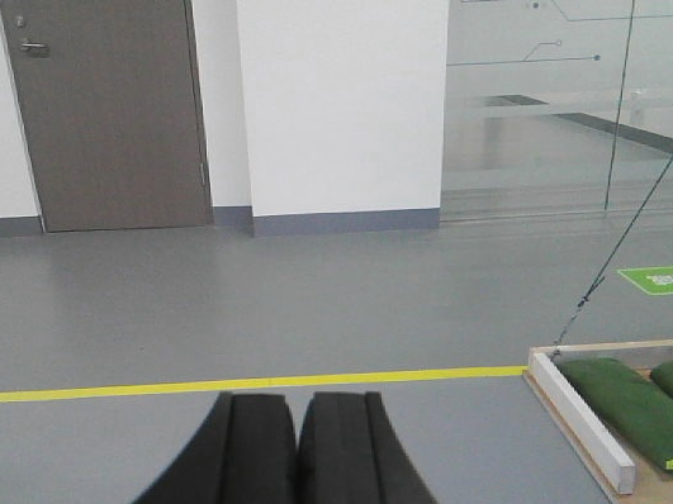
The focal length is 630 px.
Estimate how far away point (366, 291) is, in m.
2.46
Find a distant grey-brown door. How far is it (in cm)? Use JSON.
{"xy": [109, 113], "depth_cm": 317.8}
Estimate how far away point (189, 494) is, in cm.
9.4
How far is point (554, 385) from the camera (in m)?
1.65
